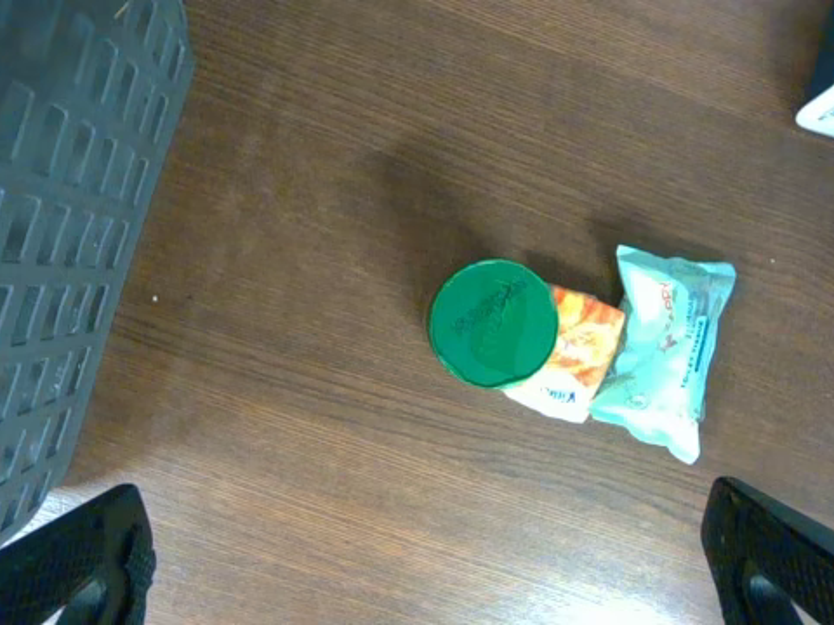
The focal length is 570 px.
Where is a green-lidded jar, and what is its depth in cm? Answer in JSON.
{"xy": [492, 313], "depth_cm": 28.6}
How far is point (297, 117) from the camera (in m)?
0.362
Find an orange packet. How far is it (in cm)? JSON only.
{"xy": [558, 391], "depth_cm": 34.0}
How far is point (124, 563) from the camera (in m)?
0.090
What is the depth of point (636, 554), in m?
0.373
